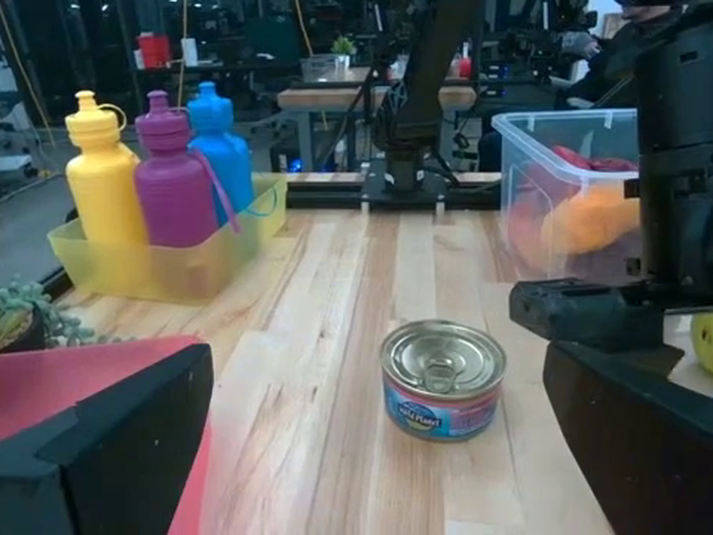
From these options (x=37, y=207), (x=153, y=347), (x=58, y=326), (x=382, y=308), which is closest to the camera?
(x=153, y=347)

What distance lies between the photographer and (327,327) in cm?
45.0

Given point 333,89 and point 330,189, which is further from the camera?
point 333,89

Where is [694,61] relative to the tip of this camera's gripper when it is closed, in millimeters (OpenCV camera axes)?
(133, -105, 92)

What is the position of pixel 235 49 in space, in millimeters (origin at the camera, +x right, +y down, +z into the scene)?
(-1079, -1934, 4247)

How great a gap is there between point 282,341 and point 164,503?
1.168 ft

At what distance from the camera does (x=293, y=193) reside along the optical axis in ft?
2.494

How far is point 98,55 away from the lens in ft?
15.627

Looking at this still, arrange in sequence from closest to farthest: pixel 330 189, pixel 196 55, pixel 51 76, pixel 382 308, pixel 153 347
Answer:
pixel 153 347 < pixel 382 308 < pixel 330 189 < pixel 196 55 < pixel 51 76

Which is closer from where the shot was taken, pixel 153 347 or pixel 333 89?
pixel 153 347

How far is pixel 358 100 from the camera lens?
187.5 centimetres

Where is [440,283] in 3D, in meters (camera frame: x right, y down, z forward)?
(0.090, 0.017, 0.519)

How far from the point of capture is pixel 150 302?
503mm

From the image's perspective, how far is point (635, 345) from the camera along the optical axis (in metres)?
0.225

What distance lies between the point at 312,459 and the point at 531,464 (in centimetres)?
14.0

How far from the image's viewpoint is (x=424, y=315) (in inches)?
18.23

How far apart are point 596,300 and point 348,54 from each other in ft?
8.147

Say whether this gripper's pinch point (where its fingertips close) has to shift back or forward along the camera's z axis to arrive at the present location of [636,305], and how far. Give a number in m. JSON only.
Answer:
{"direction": "forward", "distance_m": 0.115}

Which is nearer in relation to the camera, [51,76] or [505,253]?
[505,253]

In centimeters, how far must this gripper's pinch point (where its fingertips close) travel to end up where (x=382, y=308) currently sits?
37.1

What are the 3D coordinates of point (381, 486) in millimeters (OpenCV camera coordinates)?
(15, 135, 294)

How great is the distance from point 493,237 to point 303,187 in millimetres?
320

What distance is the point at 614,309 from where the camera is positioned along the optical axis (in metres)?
0.220

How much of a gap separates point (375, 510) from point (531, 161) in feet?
1.081

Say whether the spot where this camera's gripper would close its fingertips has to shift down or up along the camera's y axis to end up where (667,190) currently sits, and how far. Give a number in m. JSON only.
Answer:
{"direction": "up", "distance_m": 0.055}

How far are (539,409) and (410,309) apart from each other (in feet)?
0.528

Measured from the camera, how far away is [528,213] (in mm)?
475
